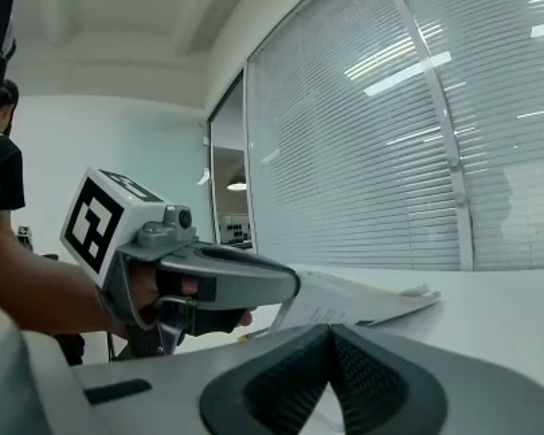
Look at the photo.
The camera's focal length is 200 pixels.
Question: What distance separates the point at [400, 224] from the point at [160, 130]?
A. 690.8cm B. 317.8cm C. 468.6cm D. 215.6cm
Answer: D

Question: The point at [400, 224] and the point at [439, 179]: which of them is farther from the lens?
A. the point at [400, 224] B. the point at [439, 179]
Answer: A

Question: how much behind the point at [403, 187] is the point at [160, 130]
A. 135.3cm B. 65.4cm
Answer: A

